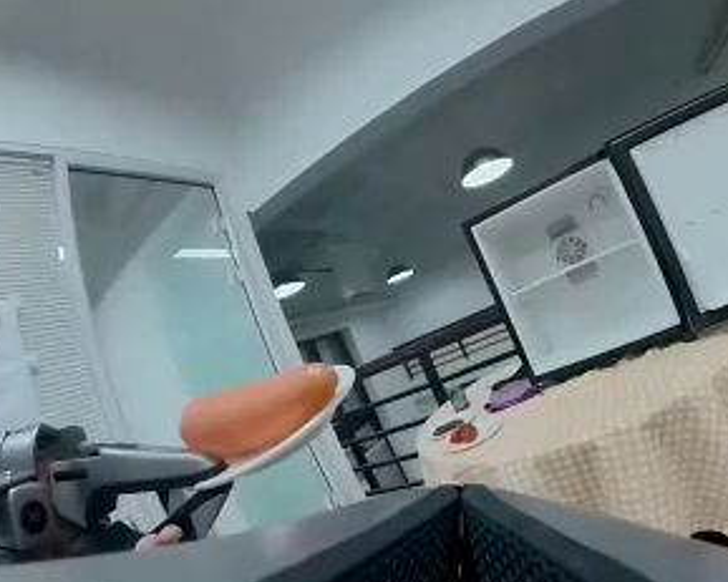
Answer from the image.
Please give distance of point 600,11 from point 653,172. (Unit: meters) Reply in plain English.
approx 1.4m
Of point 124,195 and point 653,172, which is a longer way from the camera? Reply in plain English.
Farther: point 124,195
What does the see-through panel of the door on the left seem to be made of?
It seems to be made of glass.
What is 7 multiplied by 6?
Forty-two
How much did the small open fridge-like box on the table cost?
Can't tell from the photo
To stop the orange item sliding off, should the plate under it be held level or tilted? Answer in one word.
Level
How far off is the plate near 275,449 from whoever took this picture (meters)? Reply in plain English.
The plate near 275,449 sits about 0.2m away.
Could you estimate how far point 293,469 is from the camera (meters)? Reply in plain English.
Somewhere near 1.9m.
